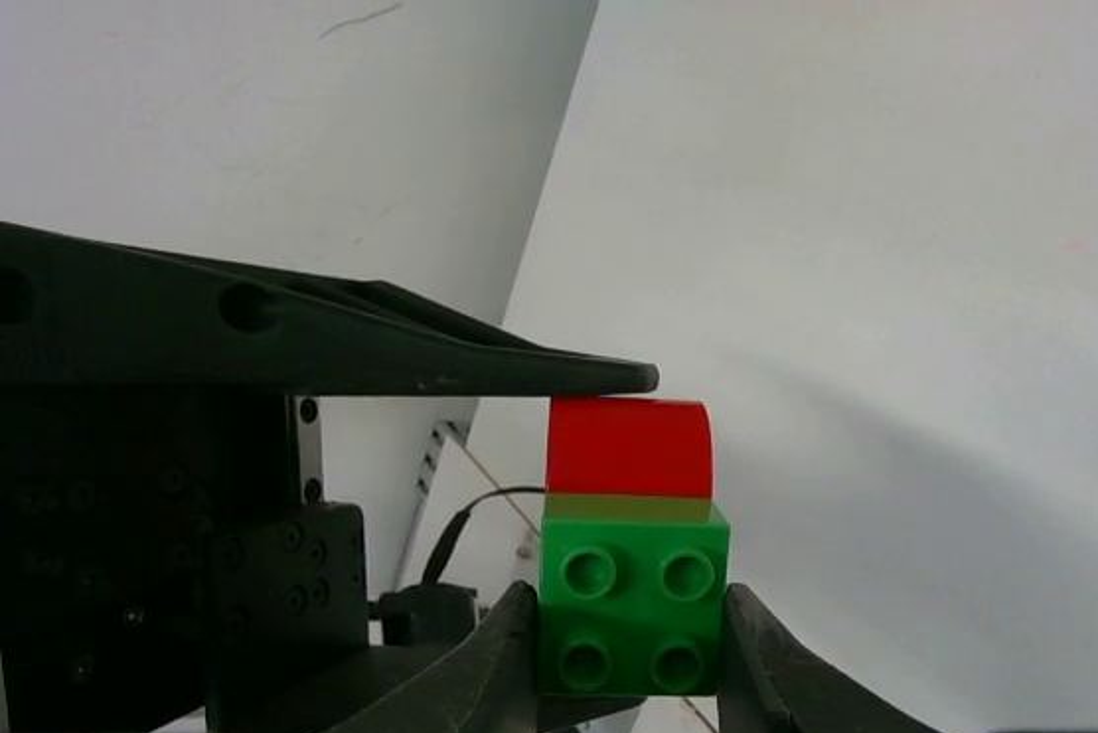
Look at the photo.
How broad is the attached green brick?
3.1 cm
